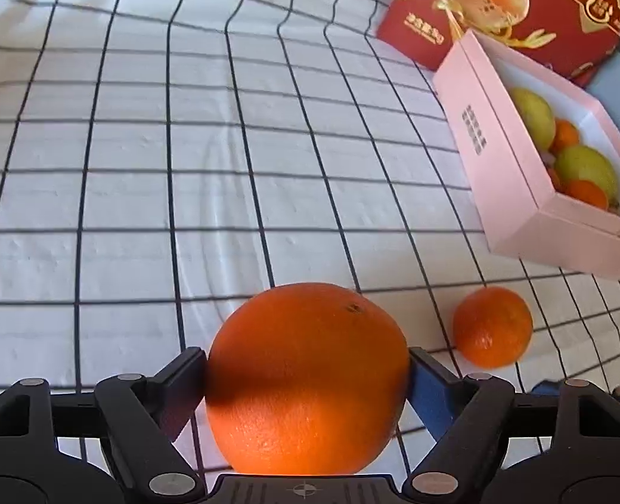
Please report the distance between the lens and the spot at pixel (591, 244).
11.4 in.
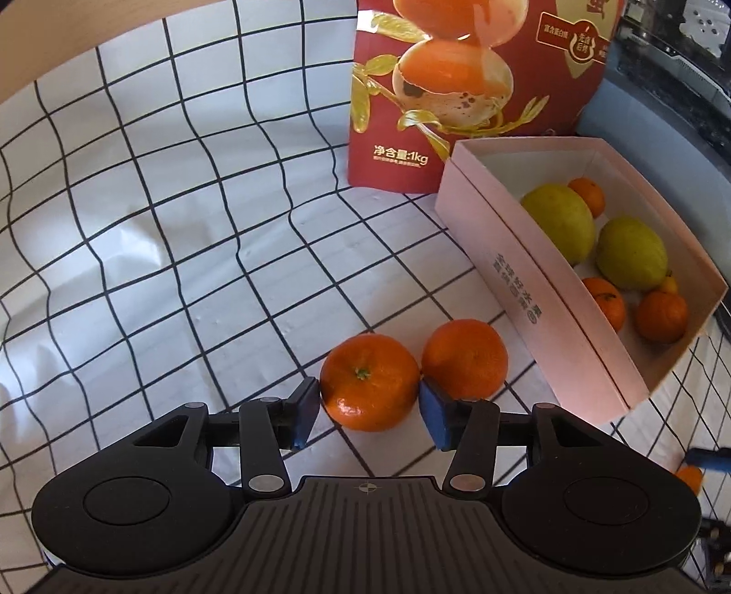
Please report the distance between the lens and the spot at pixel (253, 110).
8.7 in.
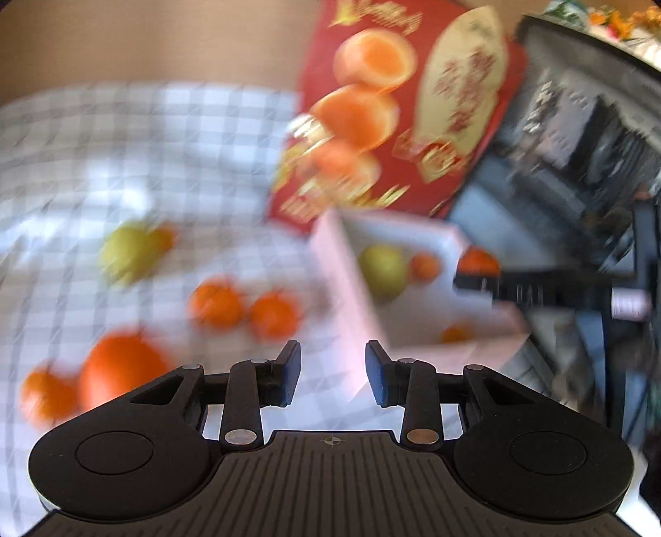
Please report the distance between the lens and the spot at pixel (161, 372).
6.6 in.
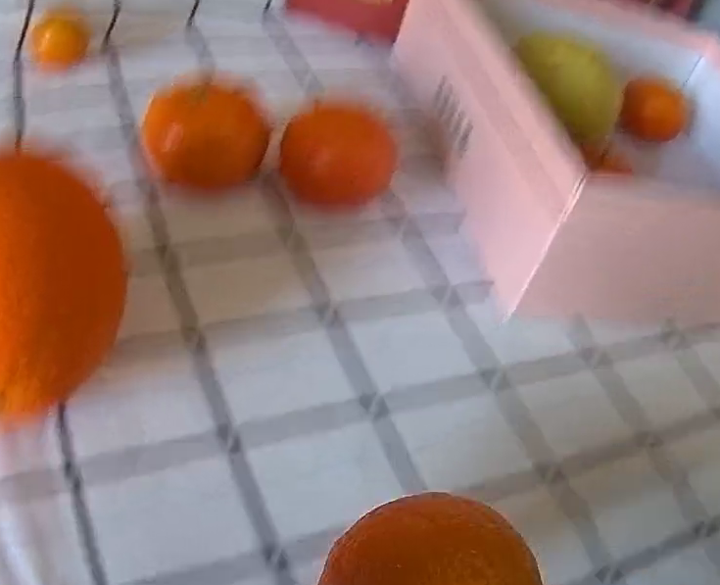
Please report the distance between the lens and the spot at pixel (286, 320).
9.6 in.
